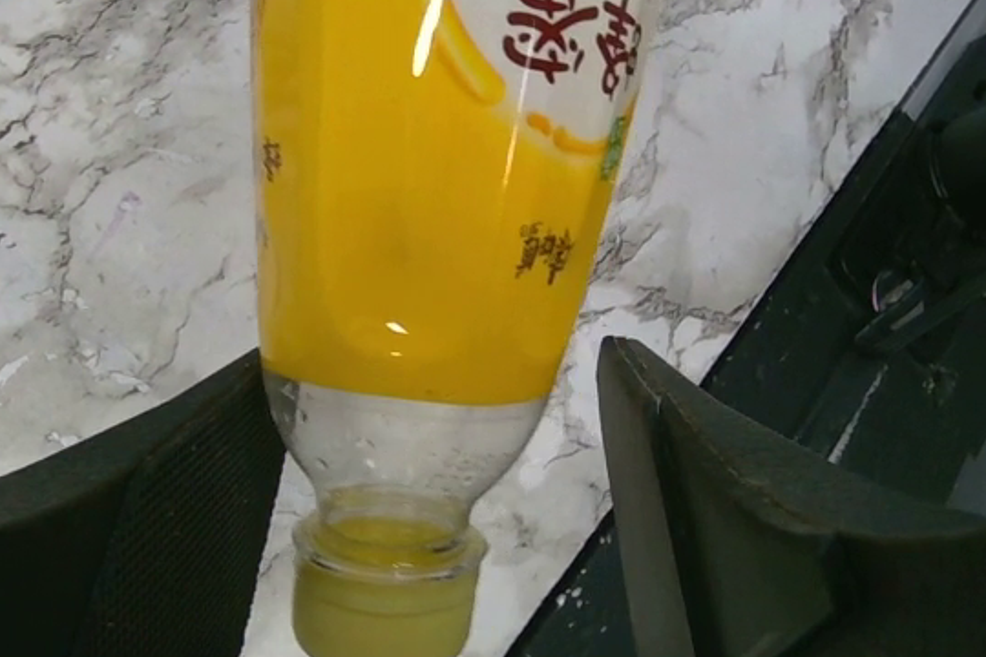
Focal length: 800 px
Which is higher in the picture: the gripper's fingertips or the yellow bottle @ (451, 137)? the yellow bottle @ (451, 137)
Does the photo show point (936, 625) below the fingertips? yes
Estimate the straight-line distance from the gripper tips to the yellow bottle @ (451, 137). 6.0 cm
